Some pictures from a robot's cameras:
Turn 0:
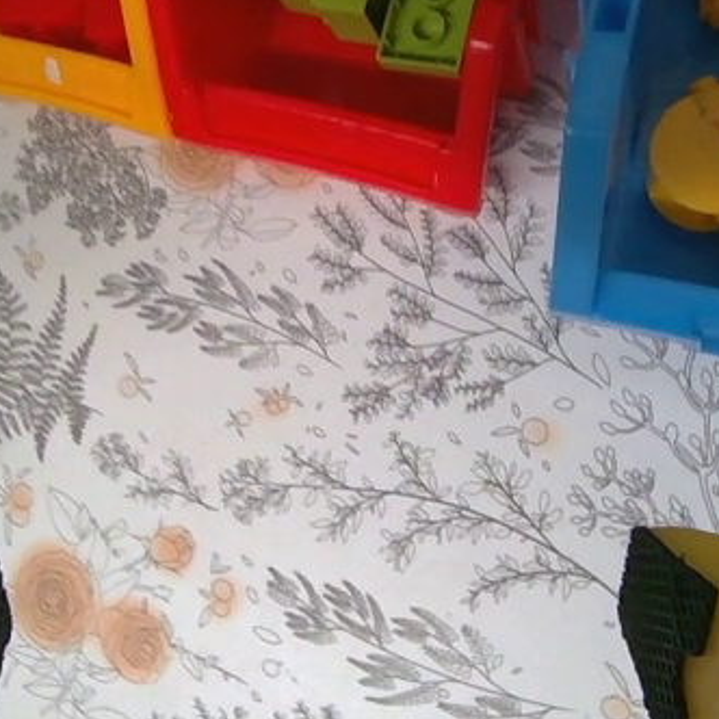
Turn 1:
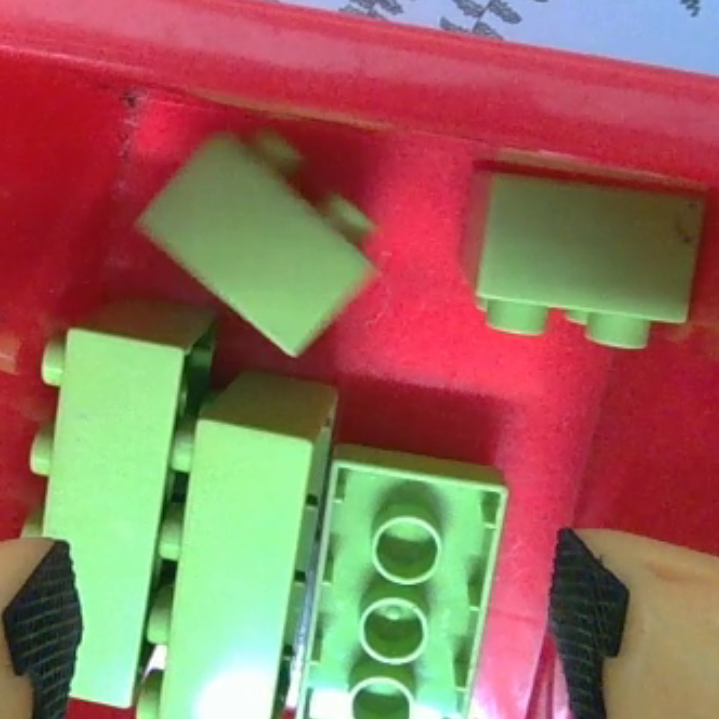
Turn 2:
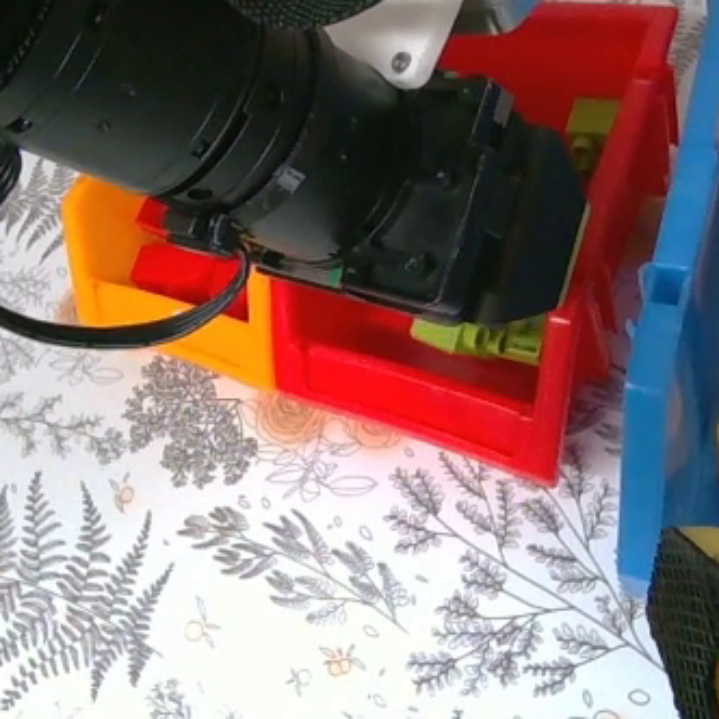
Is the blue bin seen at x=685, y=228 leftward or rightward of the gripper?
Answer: right
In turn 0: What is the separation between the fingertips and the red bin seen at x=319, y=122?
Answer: 211 millimeters
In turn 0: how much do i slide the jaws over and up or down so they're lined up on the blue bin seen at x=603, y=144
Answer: 68 millimeters right; 12 millimeters up
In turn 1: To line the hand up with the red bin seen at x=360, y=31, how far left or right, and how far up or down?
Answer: 4 millimeters right; 56 millimeters up
